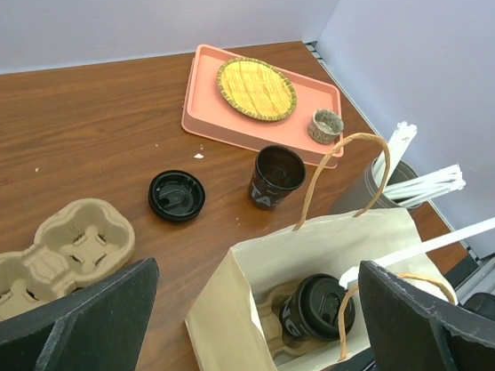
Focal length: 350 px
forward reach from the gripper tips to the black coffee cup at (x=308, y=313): 114 mm
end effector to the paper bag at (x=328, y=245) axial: 166 mm
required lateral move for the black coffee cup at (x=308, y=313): Right
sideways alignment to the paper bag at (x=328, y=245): Right: 72 mm
